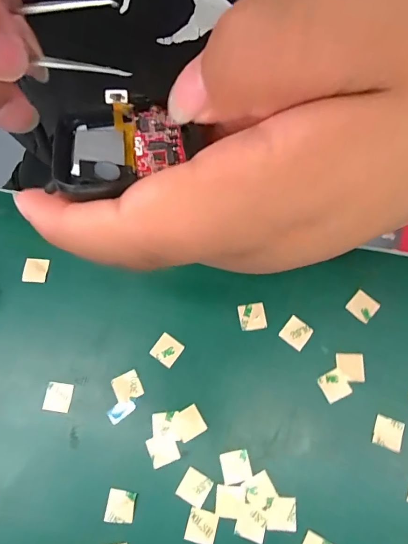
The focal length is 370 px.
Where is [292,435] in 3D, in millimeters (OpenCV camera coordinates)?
(49, 90, 203)

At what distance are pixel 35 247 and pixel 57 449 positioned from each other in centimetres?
12.4

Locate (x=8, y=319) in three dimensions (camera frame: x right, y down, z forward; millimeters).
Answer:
(-121, 29, 229)

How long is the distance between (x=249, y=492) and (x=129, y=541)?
68 millimetres

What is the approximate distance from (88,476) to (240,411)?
9.0 cm

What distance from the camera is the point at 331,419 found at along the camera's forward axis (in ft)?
0.672

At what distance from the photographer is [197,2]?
0.162m

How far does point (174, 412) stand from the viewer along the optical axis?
0.209m

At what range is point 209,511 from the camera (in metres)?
0.193

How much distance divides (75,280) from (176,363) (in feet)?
0.269

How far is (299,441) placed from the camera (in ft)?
0.663

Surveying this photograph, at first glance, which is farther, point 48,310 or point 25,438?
point 48,310

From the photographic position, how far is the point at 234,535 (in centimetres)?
18.9

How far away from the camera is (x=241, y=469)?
0.652 ft

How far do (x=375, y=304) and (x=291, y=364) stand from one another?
0.064 meters

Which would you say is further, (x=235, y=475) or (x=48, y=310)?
(x=48, y=310)

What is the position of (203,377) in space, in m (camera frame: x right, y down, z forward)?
(0.000, 0.062, 0.216)

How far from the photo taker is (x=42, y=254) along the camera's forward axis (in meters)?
0.241

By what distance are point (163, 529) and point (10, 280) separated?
6.72 inches

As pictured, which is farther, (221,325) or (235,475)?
(221,325)

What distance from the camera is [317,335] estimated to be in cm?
22.1
